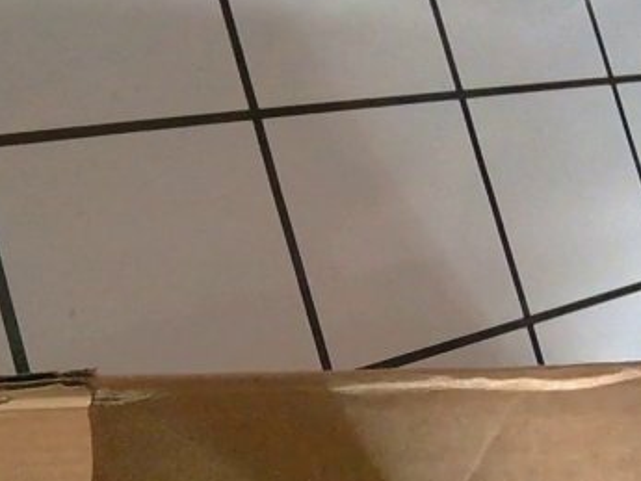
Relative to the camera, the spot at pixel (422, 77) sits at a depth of 31.6 centimeters.
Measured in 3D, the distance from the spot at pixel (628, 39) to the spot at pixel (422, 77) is 14.1 centimeters.
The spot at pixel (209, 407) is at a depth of 7.9 centimeters.
